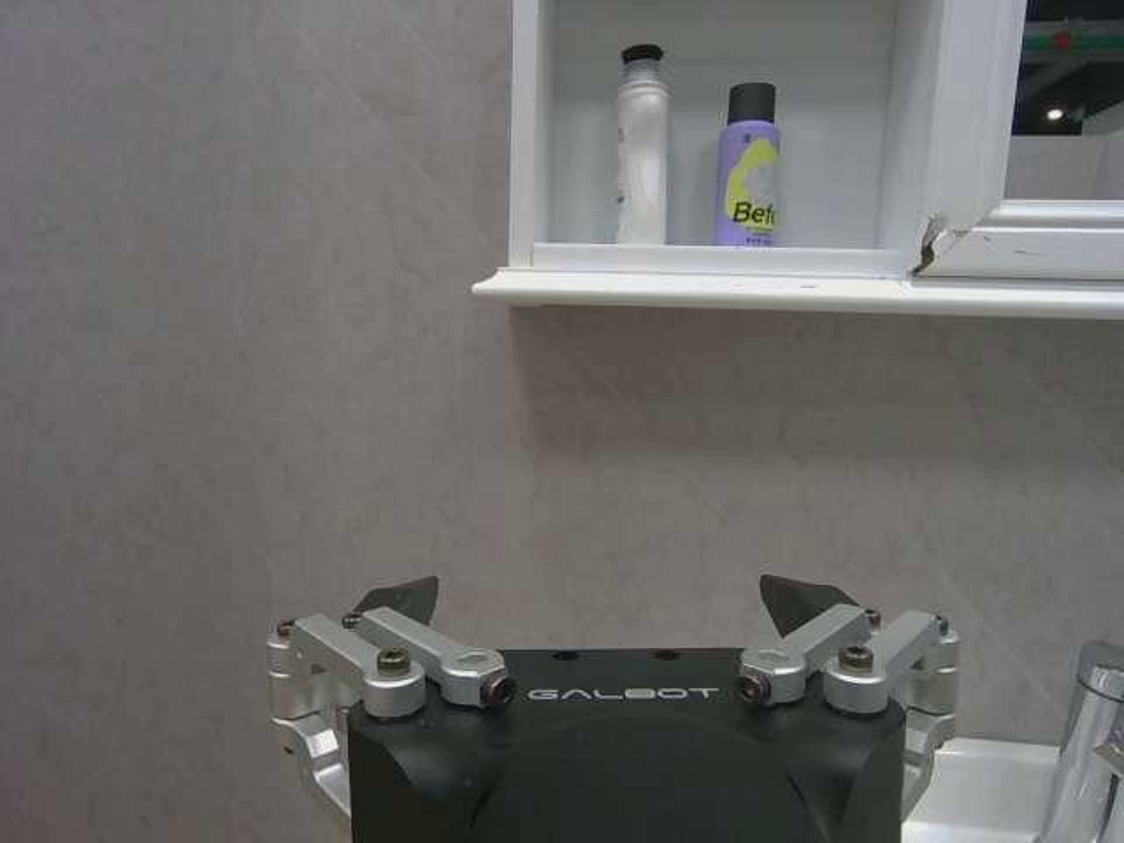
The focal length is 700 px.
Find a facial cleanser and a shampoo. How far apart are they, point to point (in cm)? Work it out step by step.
Facial cleanser: at (641, 144), depth ≈ 50.9 cm
Shampoo: at (754, 162), depth ≈ 49.6 cm
Difference across the image ≈ 8.1 cm
Depth difference = 50.9 - 49.6 = 1.3 cm
Straight-line distance = √(difference across the image² + depth difference²) = √(8.1² + 1.3²) = 8.2 cm
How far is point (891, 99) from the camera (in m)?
0.538
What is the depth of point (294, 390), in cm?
63.4
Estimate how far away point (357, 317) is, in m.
0.616
